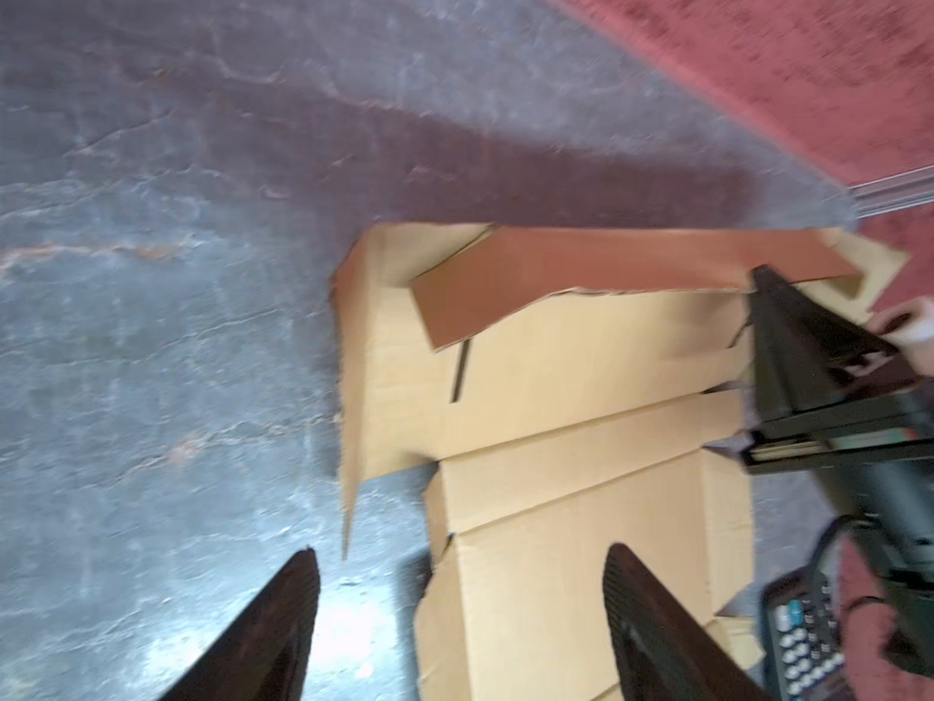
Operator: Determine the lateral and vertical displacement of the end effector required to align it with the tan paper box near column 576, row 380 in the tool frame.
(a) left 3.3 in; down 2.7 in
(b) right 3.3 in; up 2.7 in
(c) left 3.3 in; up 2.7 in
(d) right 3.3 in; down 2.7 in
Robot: (d) right 3.3 in; down 2.7 in
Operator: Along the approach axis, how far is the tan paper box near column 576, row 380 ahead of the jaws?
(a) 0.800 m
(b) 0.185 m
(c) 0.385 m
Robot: (b) 0.185 m
